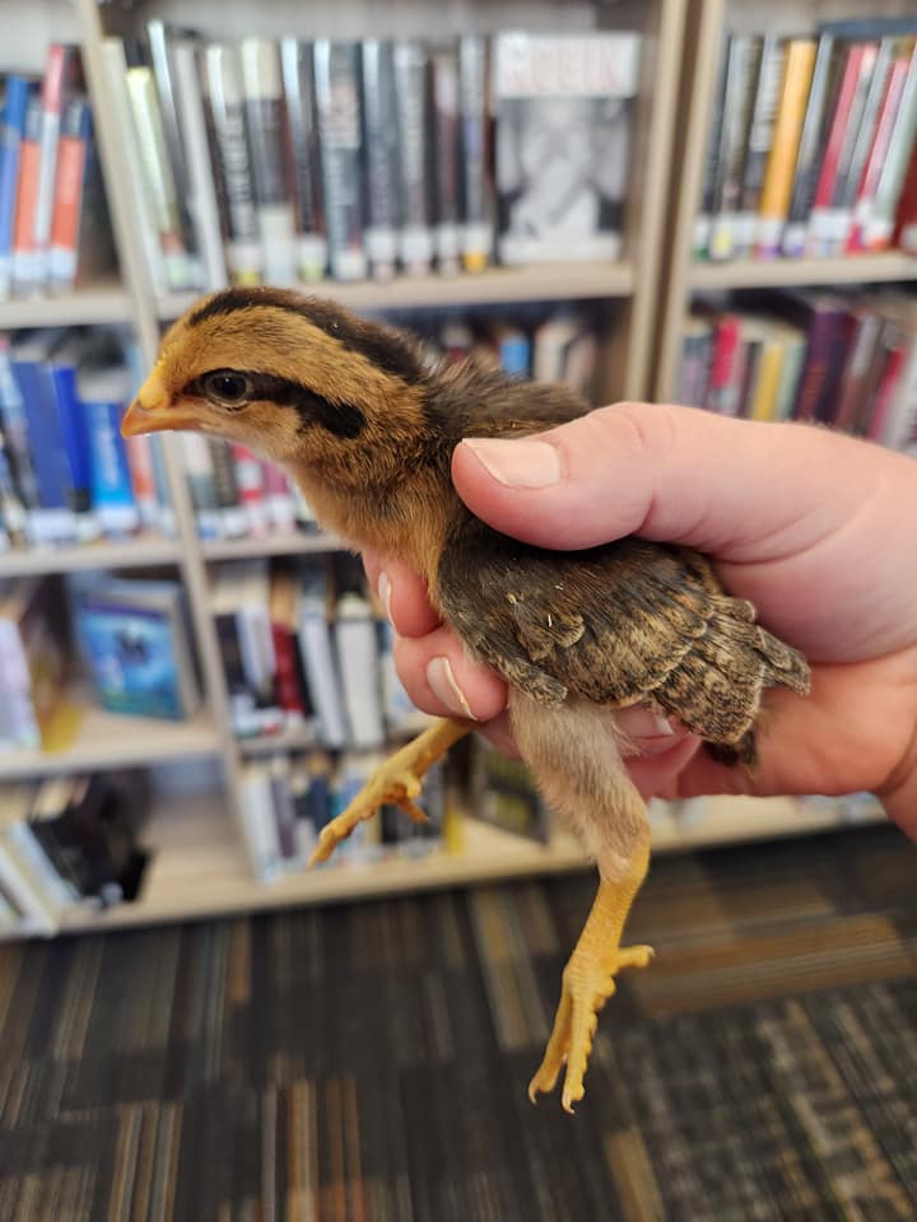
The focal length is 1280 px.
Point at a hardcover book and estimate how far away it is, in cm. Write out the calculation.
Position in the image: (562, 143)
Edges: (552, 260), (569, 36)
Apparent size = sqrt((569 - 552)^2 + (260 - 36)^2) = 225 px
Real size: about 22.8 cm
Distance from the camera = focal length * real size / apparent size = 1280 * 22.8 / 225 = 129.7 cm
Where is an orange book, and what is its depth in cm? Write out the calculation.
Position in the image: (783, 145)
Edges: (763, 257), (804, 38)
Apparent size = sqrt((804 - 763)^2 + (257 - 38)^2) = 223 px
Real size: about 23.0 cm
Distance from the camera = focal length * real size / apparent size = 1280 * 23.0 / 223 = 132.0 cm
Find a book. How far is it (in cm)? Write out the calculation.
Position in the image: (198, 166)
Edges: (180, 38), (213, 290)
Apparent size = sqrt((213 - 180)^2 + (290 - 38)^2) = 254 px
Real size: about 24.6 cm
Distance from the camera = focal length * real size / apparent size = 1280 * 24.6 / 254 = 124.0 cm
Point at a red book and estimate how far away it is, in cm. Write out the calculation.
Position in the image: (837, 141)
Edges: (811, 251), (862, 42)
Apparent size = sqrt((862 - 811)^2 + (251 - 42)^2) = 215 px
Real size: about 22.2 cm
Distance from the camera = focal length * real size / apparent size = 1280 * 22.2 / 215 = 132.2 cm
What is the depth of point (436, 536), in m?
0.925
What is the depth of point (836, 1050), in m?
1.530
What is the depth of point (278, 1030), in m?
1.558
